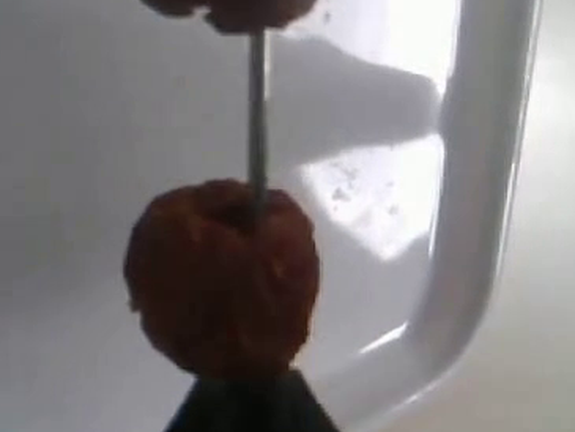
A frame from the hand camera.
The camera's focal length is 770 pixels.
Question: How far does the camera sit from the surface at (21, 100)?
Answer: 117 mm

Question: In the actual world, the surface at (492, 158) is how far from the surface at (125, 145)?
Answer: 106 mm

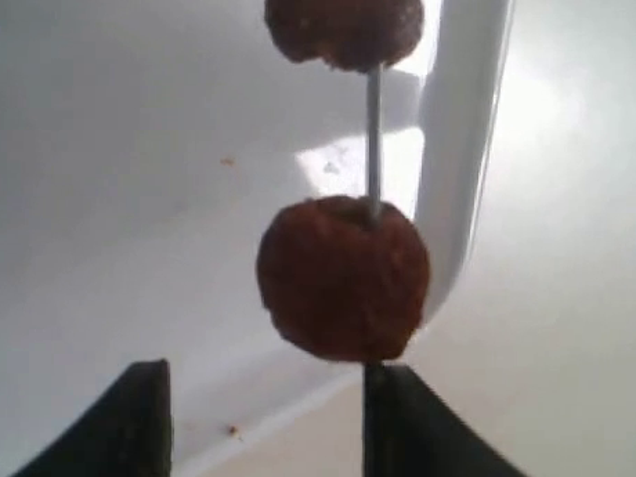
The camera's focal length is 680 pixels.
Question: How far does the camera sit from the surface at (227, 365)?
Answer: 170 mm

Question: In the actual world, the surface at (338, 123) is how far from the surface at (187, 54)?
Answer: 48 mm

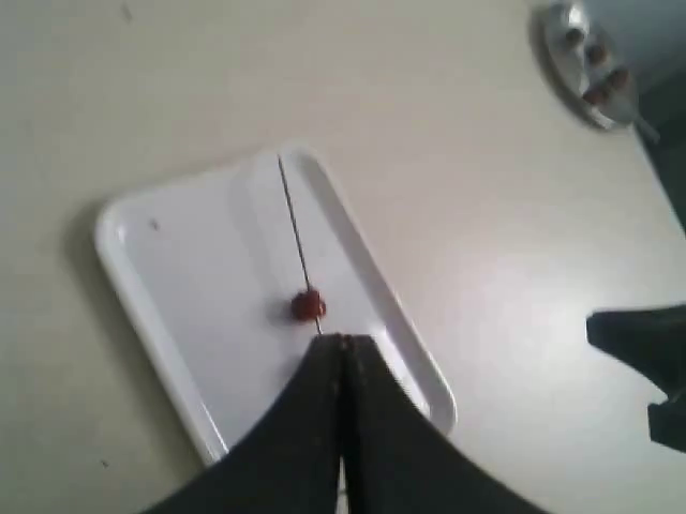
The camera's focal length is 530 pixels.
Question: How far does the camera sit from the surface at (347, 458)?
Answer: 101 mm

Question: In the actual world, the small round metal dish seen at (584, 59) is how far from the surface at (377, 378)?
Answer: 834 mm

